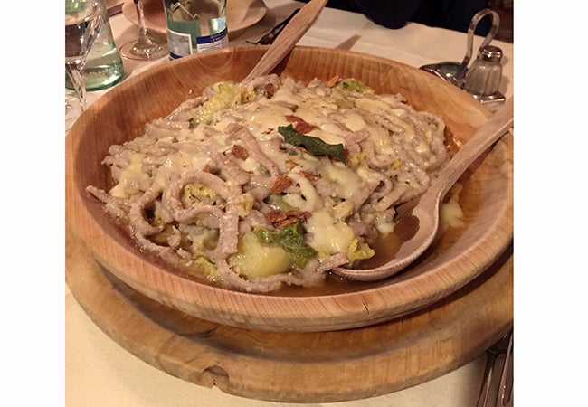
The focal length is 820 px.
**Actual length of the pizzoccheri pasta dish at (271, 180), please.**
10.2 inches

**Actual length of the potato chunk at (259, 258), please.**
1.7 inches

**Actual length of the green vegetable piece at (311, 143), please.**
2.1 inches

**What's the camera depth reading for the green vegetable piece at (311, 143)?**
24.3 inches

**Work out how far the wooden spoon at (432, 201) is from the green vegetable piece at (311, 143).**
4.0 inches

